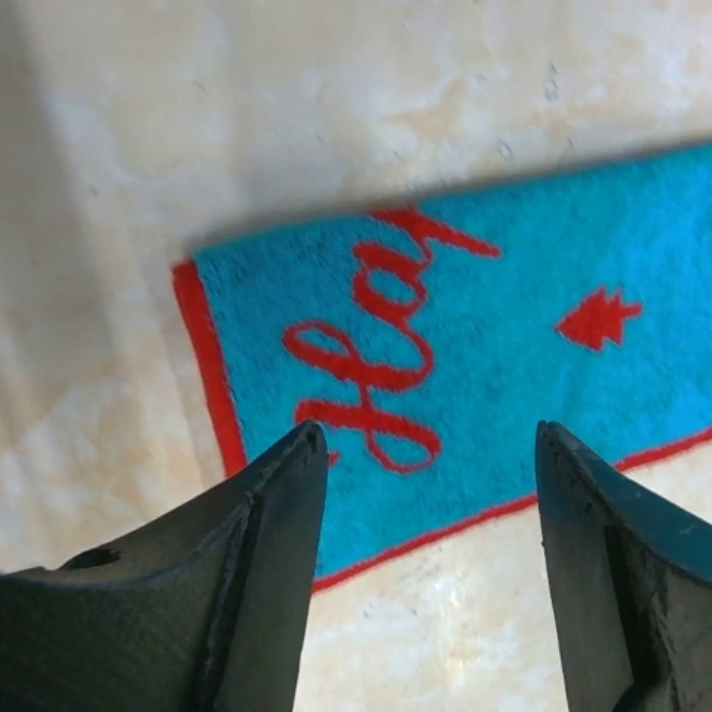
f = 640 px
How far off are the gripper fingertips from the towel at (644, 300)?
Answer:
Approx. 4.9 in.
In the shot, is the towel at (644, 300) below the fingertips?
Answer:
No.
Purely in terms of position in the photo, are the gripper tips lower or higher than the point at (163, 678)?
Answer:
Higher.
